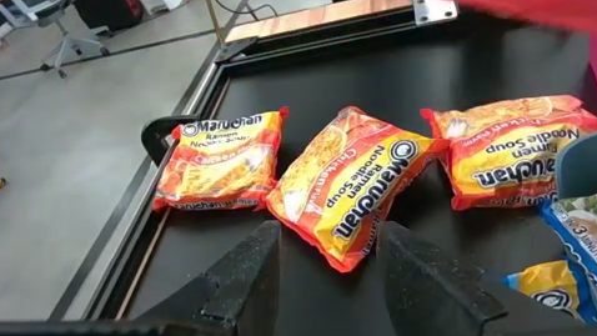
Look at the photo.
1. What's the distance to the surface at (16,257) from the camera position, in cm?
182.0 cm
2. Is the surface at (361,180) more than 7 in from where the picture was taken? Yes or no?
Yes
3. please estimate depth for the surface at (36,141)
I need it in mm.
2601 mm
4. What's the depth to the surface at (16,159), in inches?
98.9 in
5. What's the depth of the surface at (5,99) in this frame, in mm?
3335 mm
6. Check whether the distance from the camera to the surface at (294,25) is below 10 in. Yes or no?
No
